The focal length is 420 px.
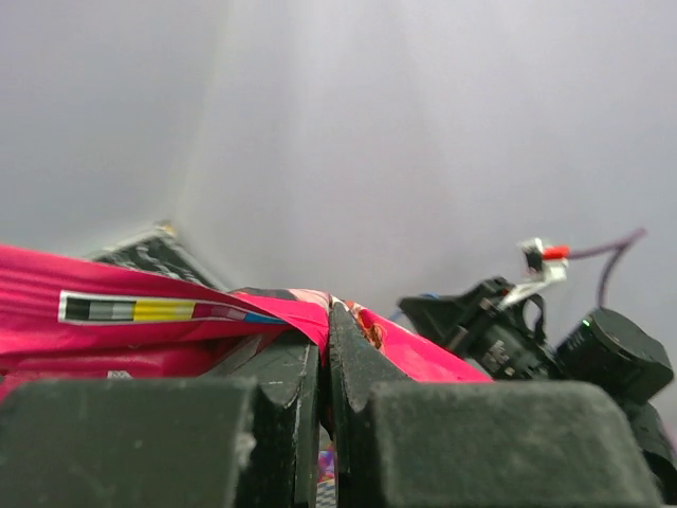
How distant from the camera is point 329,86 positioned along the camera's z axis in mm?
695

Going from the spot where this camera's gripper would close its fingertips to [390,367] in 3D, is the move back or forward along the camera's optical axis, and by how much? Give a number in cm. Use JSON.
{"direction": "back", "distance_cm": 6.4}

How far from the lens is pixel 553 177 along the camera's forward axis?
1.839 ft

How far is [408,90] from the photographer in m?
0.63

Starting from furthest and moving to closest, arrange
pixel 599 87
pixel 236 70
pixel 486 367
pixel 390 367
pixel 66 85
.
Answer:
pixel 236 70
pixel 66 85
pixel 599 87
pixel 486 367
pixel 390 367

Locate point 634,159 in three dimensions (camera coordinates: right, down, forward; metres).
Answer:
(0.377, -0.121, 0.509)

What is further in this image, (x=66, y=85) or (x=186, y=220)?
(x=186, y=220)

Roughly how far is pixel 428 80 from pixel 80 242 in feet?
2.39

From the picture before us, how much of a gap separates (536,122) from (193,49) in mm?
602

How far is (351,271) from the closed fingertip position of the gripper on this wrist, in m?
0.64

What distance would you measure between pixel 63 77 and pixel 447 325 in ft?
2.11

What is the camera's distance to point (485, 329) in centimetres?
40.2

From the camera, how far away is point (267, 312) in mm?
111

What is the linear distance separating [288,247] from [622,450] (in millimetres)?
828

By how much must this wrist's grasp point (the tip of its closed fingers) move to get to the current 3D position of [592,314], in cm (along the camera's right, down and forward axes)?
(21.9, 2.9, 19.1)

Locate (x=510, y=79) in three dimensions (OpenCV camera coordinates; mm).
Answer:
(241, -237, 552)

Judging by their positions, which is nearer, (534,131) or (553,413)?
(553,413)

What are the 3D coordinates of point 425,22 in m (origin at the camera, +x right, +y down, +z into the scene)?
(0.135, -0.333, 0.586)

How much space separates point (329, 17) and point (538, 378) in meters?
0.60

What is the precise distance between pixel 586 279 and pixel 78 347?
0.64 metres

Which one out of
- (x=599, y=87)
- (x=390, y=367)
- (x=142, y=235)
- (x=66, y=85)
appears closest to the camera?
(x=390, y=367)

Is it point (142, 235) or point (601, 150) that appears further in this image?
point (142, 235)

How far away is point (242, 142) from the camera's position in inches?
32.87

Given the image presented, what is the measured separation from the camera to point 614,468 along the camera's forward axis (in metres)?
0.03

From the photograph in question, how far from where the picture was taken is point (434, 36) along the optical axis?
58.5 centimetres

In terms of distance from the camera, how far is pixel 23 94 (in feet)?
1.90

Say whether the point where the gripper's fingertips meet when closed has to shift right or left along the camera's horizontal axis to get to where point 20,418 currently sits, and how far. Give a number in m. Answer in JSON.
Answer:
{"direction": "left", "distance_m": 0.022}
